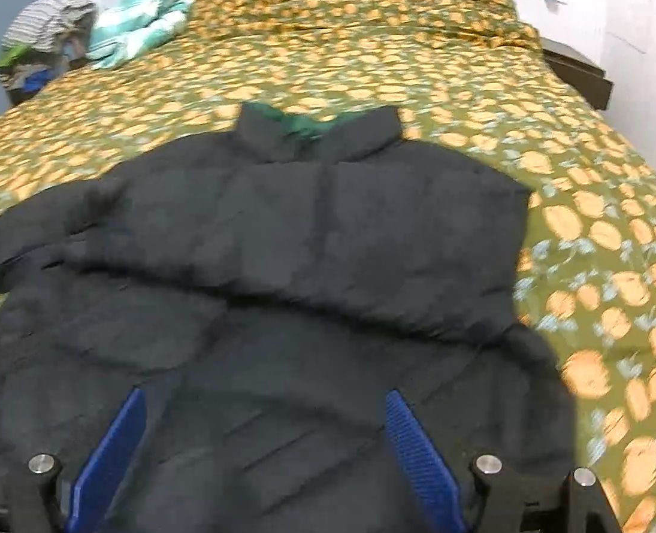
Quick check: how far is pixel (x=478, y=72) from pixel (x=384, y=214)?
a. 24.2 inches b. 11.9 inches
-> a. 24.2 inches
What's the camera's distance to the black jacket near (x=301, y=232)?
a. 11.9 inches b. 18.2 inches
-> a. 11.9 inches
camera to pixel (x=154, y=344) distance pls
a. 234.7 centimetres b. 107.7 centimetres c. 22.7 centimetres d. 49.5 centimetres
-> c. 22.7 centimetres
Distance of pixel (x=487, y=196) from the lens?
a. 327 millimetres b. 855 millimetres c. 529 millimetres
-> a. 327 millimetres
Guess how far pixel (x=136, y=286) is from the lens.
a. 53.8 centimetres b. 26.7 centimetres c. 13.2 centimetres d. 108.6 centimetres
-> b. 26.7 centimetres
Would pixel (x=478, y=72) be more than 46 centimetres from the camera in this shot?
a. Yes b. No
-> a. Yes
